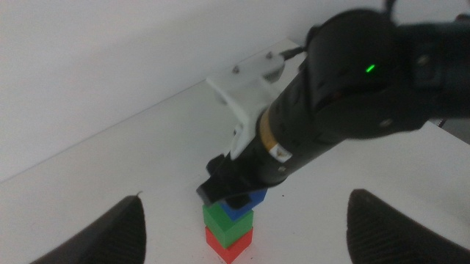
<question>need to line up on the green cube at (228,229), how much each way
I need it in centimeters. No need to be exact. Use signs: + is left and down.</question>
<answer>(1, 20)</answer>
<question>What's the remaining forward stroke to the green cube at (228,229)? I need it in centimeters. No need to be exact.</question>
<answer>25</answer>
